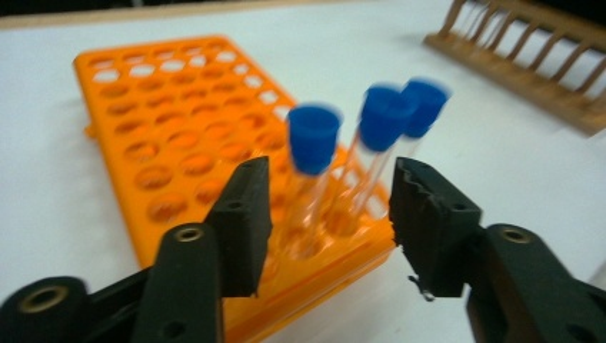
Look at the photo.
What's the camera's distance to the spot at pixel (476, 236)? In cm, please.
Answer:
7.3 centimetres.
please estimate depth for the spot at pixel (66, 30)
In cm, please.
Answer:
35.7 centimetres.
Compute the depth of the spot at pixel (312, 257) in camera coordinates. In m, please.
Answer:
0.137 metres.
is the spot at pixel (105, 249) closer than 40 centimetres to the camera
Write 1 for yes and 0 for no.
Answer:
1
